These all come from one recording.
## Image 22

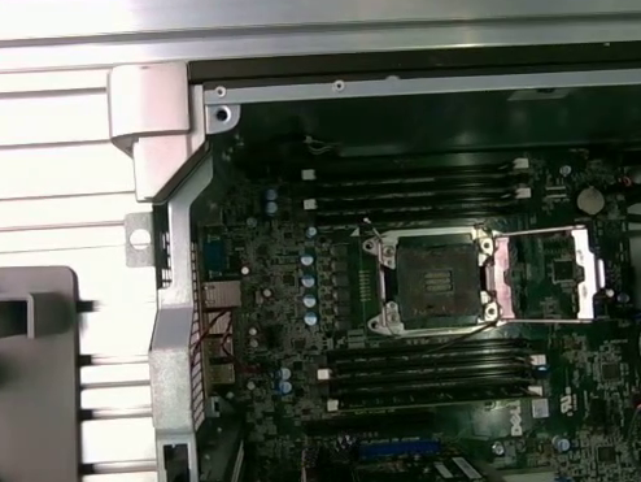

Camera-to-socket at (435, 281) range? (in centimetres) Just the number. 36.6
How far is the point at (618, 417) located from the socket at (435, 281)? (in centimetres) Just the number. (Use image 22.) 16.5
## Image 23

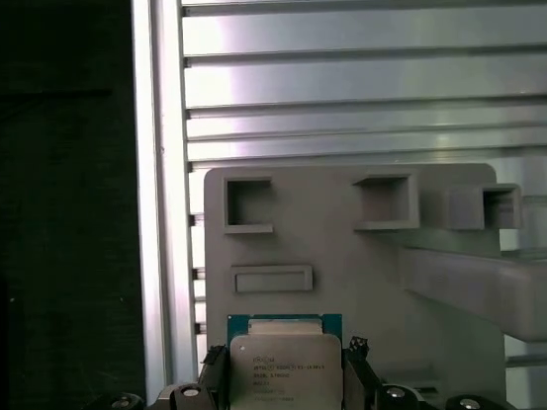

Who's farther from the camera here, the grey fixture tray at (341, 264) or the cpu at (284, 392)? grey fixture tray
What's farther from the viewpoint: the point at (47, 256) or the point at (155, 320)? point at (47, 256)
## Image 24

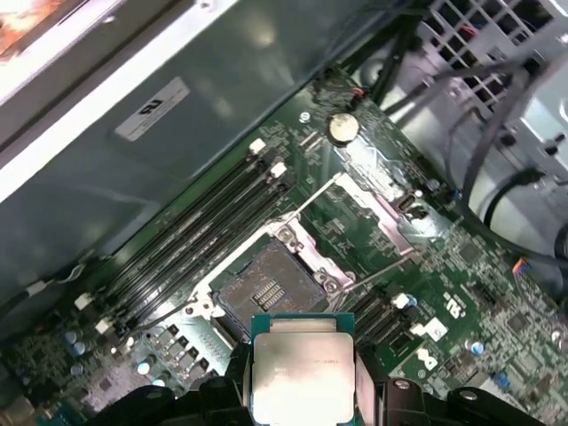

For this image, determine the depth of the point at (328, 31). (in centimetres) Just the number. 19.8
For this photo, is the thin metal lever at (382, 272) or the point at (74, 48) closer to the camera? point at (74, 48)
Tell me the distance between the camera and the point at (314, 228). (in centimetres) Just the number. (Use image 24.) 24.2
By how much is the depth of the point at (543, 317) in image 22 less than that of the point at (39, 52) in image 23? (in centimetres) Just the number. 74.7
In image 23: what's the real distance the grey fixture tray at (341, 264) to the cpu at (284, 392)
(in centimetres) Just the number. 14.9
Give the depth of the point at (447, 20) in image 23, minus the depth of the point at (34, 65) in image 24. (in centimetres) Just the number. 4.4
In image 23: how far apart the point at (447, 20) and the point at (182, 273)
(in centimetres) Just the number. 28.1
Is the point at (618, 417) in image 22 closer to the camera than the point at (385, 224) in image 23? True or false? False.
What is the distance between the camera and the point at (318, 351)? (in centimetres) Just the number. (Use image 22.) 35.8
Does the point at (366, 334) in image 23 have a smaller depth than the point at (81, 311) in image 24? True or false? False.
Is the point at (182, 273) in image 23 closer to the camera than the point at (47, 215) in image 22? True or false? True.
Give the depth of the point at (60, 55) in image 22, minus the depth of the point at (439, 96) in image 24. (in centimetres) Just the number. 11.9
